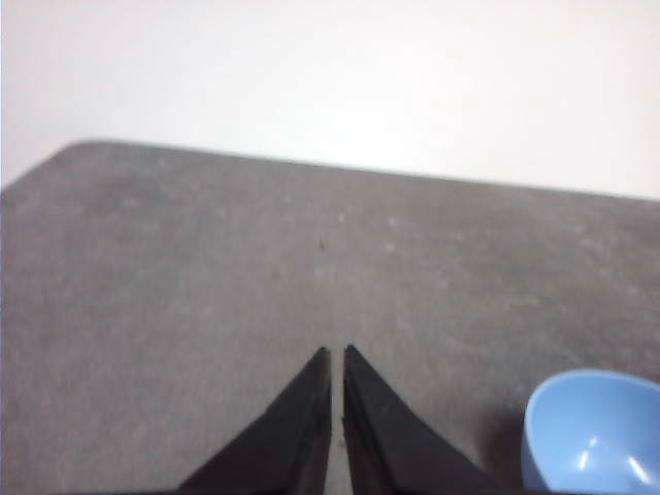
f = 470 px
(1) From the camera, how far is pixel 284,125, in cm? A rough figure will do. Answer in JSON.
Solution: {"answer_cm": 70}
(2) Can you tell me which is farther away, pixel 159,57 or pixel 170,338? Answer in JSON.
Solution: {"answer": "pixel 159,57"}
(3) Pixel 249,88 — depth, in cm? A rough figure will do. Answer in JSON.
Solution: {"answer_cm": 67}
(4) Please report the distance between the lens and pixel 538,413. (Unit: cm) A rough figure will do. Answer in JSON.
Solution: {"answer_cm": 26}
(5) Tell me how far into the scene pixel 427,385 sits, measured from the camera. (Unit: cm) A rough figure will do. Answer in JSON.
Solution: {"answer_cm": 33}
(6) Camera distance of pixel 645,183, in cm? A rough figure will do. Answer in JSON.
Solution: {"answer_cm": 82}
